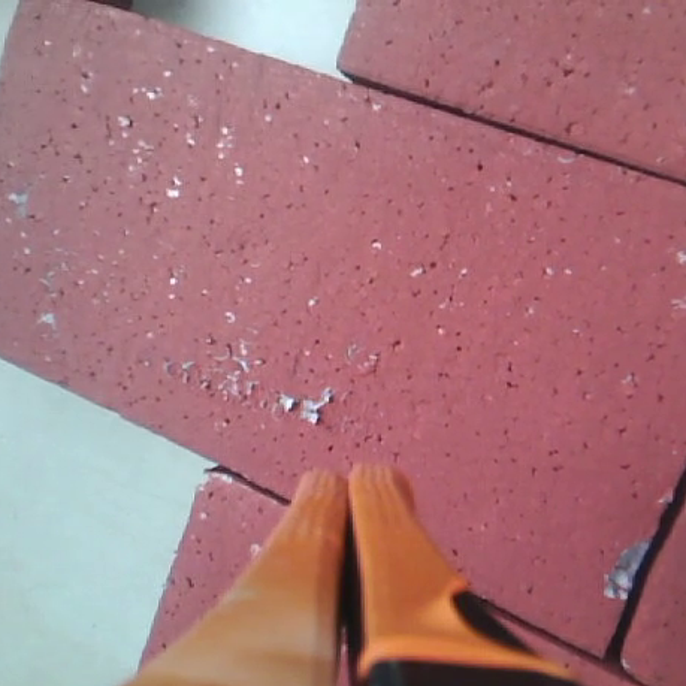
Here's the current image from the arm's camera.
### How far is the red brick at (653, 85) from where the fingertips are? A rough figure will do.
Close to 5 in.

